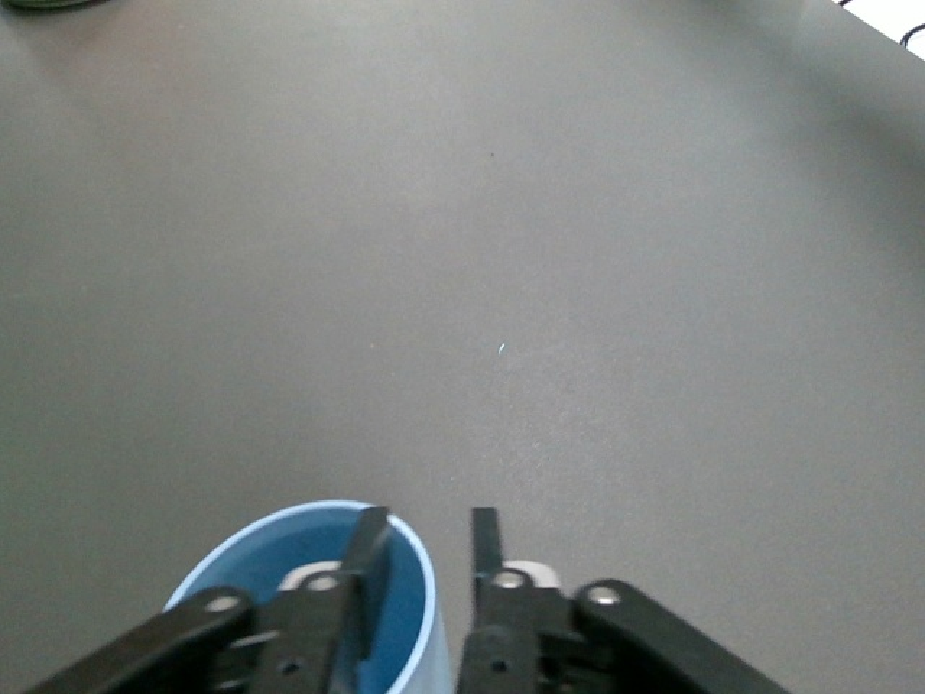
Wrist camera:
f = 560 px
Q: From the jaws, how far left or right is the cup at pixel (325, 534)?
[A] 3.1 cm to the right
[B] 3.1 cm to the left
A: [B] 3.1 cm to the left
